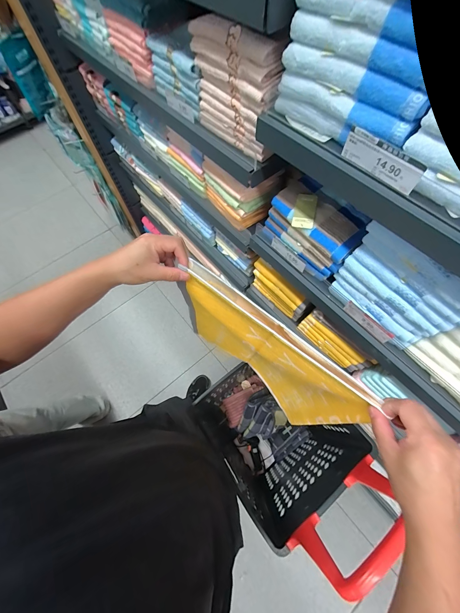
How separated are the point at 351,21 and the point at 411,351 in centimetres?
49.0

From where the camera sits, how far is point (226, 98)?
45.2 cm

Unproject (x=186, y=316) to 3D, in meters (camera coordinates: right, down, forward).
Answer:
(-0.299, 0.067, 1.735)

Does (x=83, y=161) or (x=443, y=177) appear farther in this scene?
(x=83, y=161)

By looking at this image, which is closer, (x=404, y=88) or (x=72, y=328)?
(x=404, y=88)

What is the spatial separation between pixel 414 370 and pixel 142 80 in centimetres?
94.2

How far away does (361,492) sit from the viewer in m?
1.244

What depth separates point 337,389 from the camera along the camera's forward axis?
0.367 m

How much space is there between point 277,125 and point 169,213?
0.897m

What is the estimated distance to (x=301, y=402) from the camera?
54.6 cm

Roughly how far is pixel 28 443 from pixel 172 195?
980 millimetres

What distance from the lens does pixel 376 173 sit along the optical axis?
31.6 cm

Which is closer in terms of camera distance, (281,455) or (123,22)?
(123,22)

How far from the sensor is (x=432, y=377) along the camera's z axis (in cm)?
47.8

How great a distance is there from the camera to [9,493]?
19.5cm

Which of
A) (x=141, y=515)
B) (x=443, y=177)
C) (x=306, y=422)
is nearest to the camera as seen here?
(x=141, y=515)

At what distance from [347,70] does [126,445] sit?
1.738 feet

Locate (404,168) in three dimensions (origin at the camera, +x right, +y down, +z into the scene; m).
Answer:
(0.199, -0.157, 0.290)

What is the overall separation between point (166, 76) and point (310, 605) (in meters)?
1.997

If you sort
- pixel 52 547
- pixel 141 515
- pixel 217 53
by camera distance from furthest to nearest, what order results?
pixel 217 53 → pixel 141 515 → pixel 52 547

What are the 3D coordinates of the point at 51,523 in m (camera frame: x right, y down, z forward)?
(-0.135, 0.164, 0.193)

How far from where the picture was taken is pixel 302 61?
12.36 inches

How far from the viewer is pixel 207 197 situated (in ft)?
2.588
